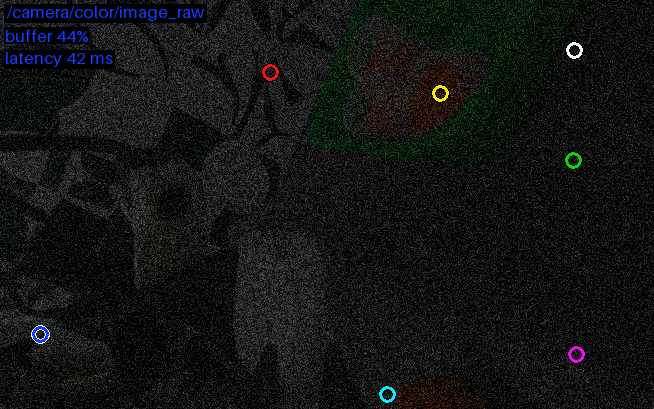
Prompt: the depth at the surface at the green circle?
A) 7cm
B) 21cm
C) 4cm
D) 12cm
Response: B

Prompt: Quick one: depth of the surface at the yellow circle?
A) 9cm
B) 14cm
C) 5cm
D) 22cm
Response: D

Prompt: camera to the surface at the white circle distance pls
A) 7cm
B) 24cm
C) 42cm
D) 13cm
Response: B

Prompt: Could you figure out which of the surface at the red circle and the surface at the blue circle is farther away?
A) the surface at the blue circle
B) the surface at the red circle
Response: B

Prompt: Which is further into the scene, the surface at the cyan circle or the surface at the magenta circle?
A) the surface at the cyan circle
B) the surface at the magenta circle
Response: A

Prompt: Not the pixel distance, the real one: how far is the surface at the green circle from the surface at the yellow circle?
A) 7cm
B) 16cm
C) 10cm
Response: C

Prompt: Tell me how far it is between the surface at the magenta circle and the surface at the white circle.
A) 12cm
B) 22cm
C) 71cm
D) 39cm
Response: B

